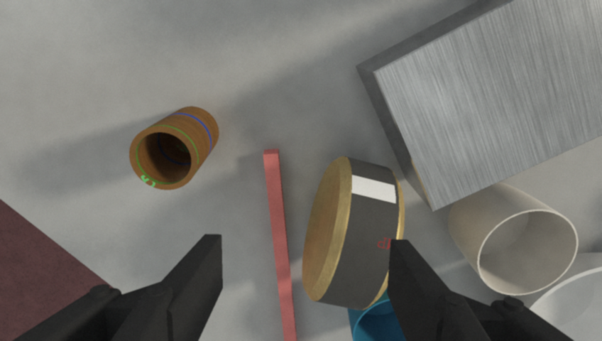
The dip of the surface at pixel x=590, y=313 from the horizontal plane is 30°.
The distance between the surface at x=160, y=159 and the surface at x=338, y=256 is 114 mm.
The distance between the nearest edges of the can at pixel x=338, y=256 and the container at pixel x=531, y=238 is 62 mm.
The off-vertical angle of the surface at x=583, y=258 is 15°.
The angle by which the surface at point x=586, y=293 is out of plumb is 90°.
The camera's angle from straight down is 20°.
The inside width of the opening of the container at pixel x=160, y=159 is 28 mm.
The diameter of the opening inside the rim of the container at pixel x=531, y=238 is 58 mm.
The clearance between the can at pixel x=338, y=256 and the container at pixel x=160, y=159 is 72 mm.
